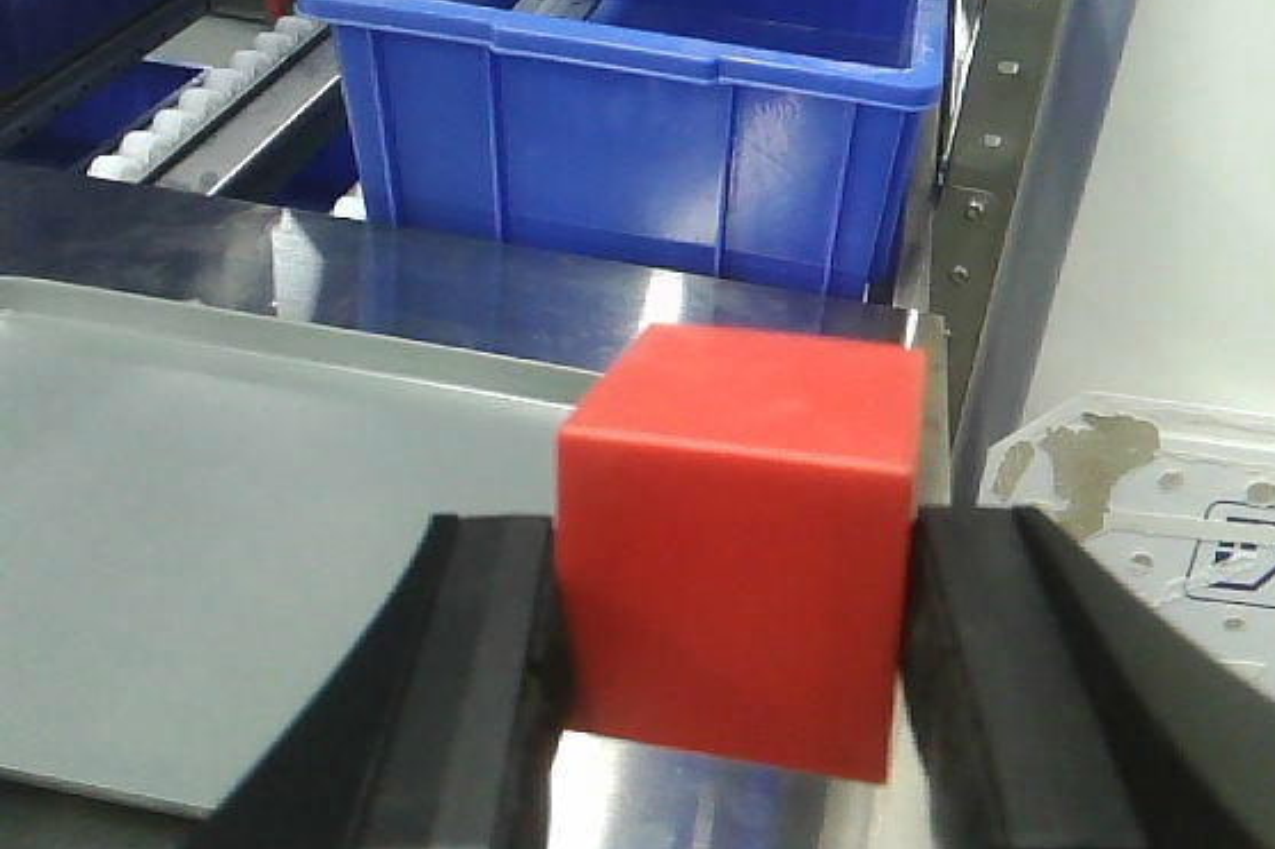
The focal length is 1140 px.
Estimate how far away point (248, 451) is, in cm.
47.2
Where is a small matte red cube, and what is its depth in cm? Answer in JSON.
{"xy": [740, 463], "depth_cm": 10.6}
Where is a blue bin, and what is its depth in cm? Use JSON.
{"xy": [715, 127], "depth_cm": 60.3}
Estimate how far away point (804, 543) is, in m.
0.108
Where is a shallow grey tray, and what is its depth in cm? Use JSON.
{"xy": [225, 479], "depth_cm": 45.5}
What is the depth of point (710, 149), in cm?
61.2
